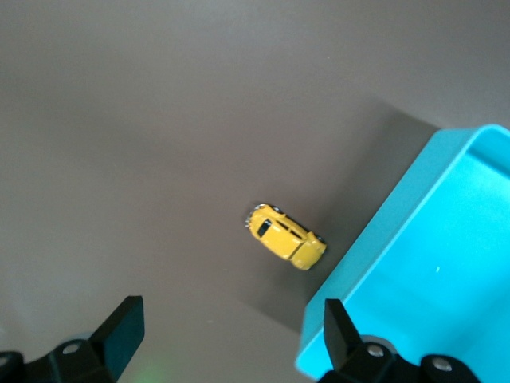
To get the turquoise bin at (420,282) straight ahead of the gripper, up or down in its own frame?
down
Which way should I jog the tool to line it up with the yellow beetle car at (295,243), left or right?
right
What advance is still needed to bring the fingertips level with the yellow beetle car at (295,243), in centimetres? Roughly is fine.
22
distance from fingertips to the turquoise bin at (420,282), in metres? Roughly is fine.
0.34
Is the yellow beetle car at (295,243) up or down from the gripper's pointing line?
down
